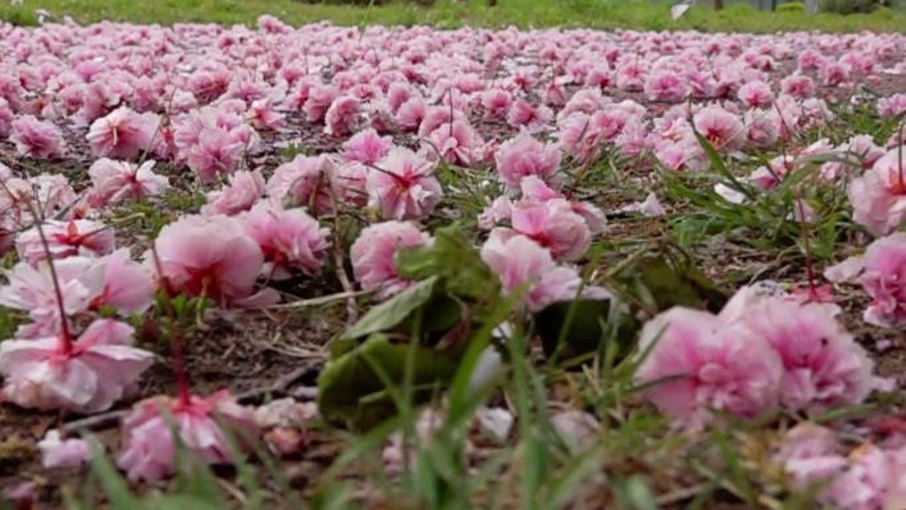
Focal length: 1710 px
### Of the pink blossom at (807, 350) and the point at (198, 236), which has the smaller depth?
pink blossom at (807, 350)

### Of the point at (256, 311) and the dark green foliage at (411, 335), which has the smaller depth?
dark green foliage at (411, 335)

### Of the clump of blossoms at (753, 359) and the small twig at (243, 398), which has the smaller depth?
clump of blossoms

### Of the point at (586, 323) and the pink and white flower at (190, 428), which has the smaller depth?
pink and white flower at (190, 428)

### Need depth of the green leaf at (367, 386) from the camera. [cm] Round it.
58

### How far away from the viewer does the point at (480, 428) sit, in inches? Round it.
22

